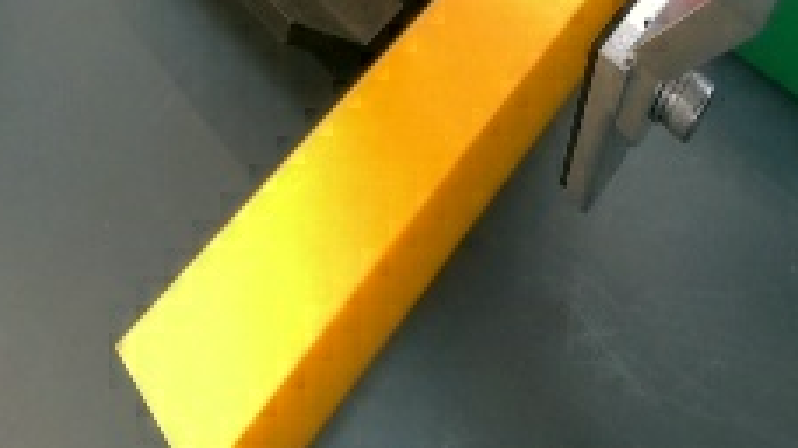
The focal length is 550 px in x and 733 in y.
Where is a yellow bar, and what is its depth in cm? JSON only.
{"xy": [260, 341], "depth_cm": 13.3}
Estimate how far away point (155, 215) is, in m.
0.194
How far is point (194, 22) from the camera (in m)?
0.232
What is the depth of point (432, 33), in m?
0.170
